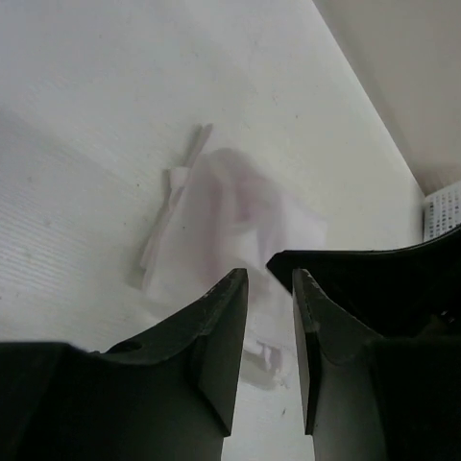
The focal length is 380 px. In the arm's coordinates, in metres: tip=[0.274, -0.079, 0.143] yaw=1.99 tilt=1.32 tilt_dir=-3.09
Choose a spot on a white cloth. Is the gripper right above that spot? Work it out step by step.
White cloth: at (228, 218)
Going straight down, the gripper lands at: (93, 296)
Gap right in the image ~ 0.110 m
Gap up in the image ~ 0.076 m
Image right, in the arm's axes = (cos(yaw), sin(yaw)) = (cos(1.99), sin(1.99)) = (-0.407, 0.913)
Image up, in the arm's axes = (-sin(yaw), cos(yaw)) = (-0.913, -0.407)
Move = gap right * image right + gap up * image up = 0.110 * (-0.407, 0.913) + 0.076 * (-0.913, -0.407) = (-0.114, 0.069) m
New position = tip + move = (0.274, -0.079) + (-0.114, 0.069) = (0.160, -0.010) m
Distance to move = sqrt((-0.114)**2 + 0.069**2) = 0.133 m
Lined up (within 0.02 m)? 0.133 >= 0.02, so no
